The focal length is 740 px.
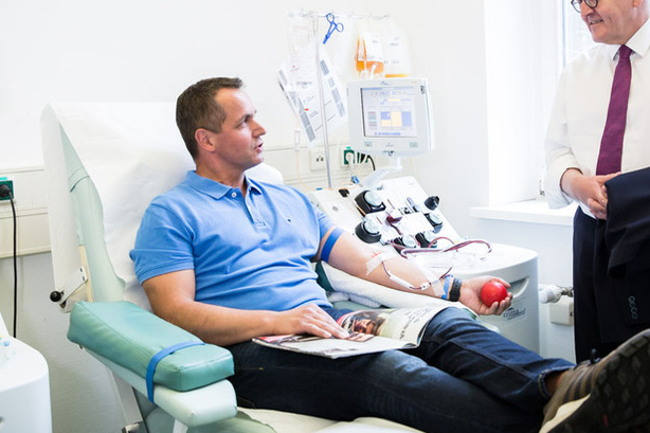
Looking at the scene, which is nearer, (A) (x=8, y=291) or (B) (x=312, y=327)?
(B) (x=312, y=327)

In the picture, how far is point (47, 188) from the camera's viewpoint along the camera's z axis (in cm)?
196

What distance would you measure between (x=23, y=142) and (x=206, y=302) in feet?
2.76

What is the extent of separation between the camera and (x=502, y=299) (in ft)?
6.15

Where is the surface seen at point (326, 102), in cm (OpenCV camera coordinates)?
(1, -40, 256)

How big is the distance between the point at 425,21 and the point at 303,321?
1.70 metres

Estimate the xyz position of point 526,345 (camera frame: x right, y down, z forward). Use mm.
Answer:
(591, 377, 2232)

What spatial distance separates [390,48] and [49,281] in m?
1.49

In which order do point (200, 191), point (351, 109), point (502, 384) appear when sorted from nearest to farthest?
point (502, 384)
point (200, 191)
point (351, 109)

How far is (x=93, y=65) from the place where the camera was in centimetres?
234

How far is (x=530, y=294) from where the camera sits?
224 centimetres

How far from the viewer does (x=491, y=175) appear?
281cm

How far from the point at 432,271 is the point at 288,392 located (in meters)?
0.68

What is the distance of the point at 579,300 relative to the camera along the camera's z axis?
206 centimetres

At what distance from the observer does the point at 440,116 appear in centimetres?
295

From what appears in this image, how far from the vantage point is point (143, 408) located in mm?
1625

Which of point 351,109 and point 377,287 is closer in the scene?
point 377,287

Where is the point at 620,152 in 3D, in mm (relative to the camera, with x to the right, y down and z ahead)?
(765, -166, 1945)

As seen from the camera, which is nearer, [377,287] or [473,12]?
[377,287]

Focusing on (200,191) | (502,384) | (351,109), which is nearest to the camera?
(502,384)

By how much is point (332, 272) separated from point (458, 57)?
1169mm

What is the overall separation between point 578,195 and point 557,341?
2.75 feet

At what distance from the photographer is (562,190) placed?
6.70ft
